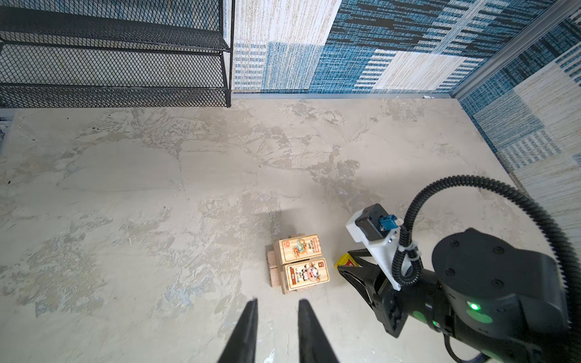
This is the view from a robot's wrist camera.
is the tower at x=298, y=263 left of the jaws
no

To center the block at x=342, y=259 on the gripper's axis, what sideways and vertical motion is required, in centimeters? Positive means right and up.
+11.2, -19.0

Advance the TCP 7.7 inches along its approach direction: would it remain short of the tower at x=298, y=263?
no

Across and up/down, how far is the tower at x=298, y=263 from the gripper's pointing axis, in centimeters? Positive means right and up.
+2.9, -13.7

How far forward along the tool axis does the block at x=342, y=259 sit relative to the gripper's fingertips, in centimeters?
18.9

